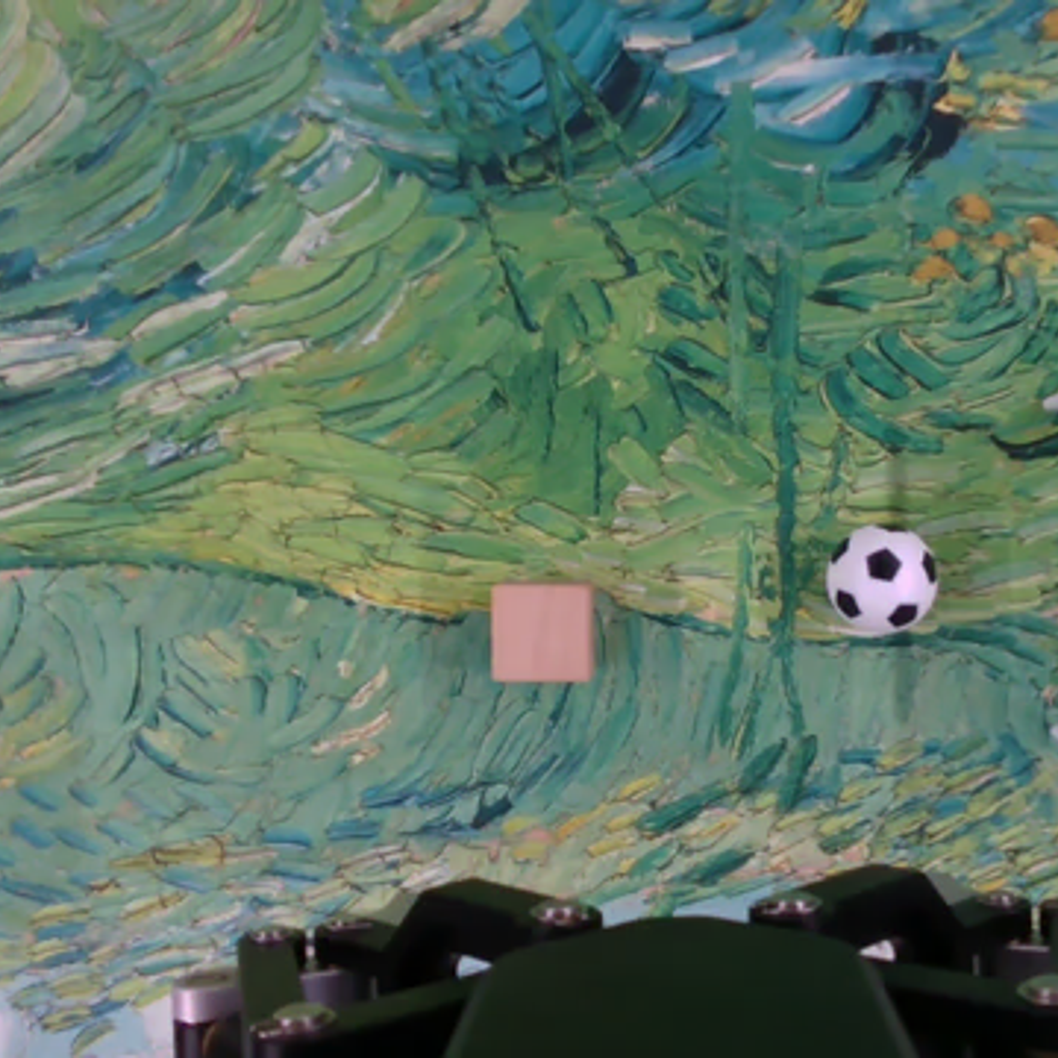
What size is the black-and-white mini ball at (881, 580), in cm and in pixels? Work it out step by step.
Physical size ≈ 3.4 cm
Endpoints: (827, 580), (936, 580)
Size in the image = 936 - 827 = 109 px
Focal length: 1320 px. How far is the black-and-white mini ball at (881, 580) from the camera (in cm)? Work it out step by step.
Distance from the camera = focal length * physical size / size in the image = 1320 * 3.4 / 109 = 41.2 cm
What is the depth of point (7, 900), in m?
0.444
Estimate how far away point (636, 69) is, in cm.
44.1
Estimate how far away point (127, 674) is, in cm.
44.3
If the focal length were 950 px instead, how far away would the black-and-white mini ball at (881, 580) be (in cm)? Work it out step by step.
Distance from the camera = focal length * physical size / size in the image = 950 * 3.4 / 109 = 29.6 cm
